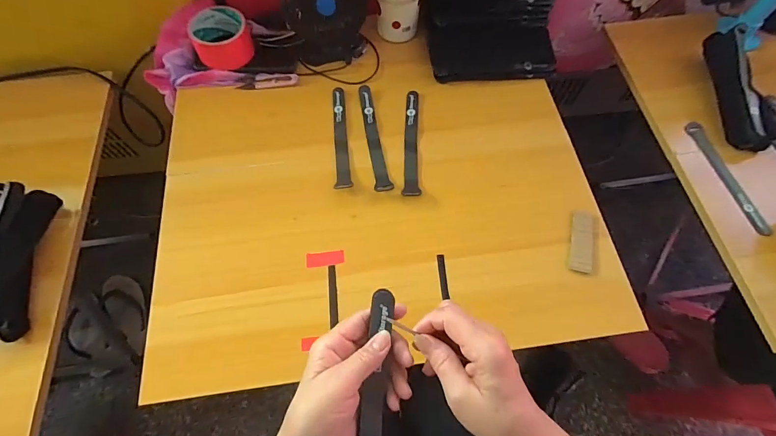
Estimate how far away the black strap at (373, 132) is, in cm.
55.1
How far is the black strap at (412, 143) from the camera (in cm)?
54.7
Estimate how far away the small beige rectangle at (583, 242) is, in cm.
48.6
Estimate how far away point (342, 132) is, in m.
0.541
